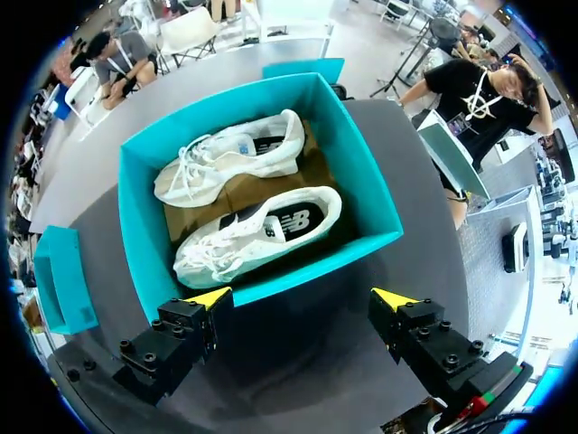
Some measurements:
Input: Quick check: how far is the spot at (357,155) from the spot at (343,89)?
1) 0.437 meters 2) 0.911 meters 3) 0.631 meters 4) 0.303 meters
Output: 2) 0.911 meters
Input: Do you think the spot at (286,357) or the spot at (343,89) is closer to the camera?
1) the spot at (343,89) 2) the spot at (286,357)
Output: 2) the spot at (286,357)
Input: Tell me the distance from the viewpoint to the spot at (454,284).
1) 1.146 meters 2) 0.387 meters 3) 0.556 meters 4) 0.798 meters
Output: 2) 0.387 meters
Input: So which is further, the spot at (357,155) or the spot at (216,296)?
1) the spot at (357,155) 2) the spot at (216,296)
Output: 1) the spot at (357,155)
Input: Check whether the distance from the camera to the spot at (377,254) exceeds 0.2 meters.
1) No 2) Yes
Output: 2) Yes
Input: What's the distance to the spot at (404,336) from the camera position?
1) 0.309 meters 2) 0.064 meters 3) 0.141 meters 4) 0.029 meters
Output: 2) 0.064 meters
